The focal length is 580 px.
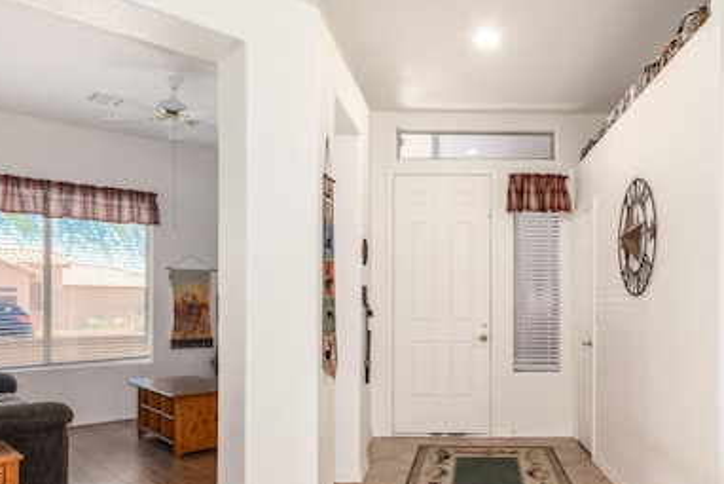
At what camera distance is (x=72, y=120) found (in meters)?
6.21

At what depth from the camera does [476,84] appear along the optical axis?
458 cm

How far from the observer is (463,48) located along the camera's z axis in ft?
12.9

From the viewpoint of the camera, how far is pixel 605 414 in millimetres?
3906

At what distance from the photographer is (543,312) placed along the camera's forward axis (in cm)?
508

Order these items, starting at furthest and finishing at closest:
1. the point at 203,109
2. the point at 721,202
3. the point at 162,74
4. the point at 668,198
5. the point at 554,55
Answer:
the point at 203,109 > the point at 162,74 > the point at 554,55 > the point at 668,198 > the point at 721,202

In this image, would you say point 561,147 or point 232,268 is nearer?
point 232,268

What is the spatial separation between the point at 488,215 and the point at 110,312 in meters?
4.06

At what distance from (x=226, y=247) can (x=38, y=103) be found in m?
3.73

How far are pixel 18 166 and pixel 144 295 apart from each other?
1670mm

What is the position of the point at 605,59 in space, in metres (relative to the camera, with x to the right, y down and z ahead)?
(1.72, -1.28, 3.97)

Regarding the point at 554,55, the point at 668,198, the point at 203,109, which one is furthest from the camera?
the point at 203,109

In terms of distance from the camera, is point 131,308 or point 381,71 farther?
point 131,308

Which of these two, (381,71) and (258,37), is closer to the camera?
(258,37)

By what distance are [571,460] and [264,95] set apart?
11.2 ft

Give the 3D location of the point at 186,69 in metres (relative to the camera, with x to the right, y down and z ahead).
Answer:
(-1.25, -1.26, 4.69)

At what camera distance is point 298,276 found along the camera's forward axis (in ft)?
9.41

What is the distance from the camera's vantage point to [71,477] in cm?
437

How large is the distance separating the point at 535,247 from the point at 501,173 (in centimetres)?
74

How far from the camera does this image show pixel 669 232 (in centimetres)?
275

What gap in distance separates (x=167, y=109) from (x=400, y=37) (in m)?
1.94

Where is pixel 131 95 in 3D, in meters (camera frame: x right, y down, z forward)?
(-1.88, -1.20, 5.37)

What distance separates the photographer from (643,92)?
127 inches
